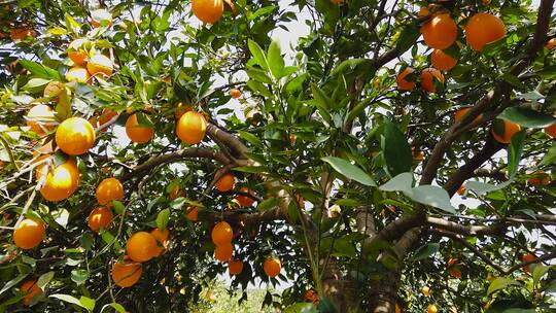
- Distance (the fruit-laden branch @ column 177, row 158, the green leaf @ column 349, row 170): 97.5 cm
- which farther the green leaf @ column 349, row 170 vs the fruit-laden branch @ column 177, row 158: the fruit-laden branch
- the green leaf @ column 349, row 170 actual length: 7.6 cm
